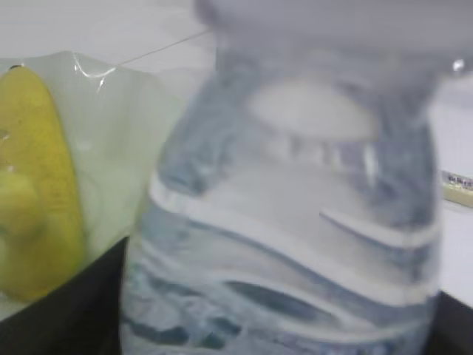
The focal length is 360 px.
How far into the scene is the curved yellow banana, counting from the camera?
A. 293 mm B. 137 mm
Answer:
B. 137 mm
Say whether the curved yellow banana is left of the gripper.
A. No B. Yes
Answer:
B. Yes
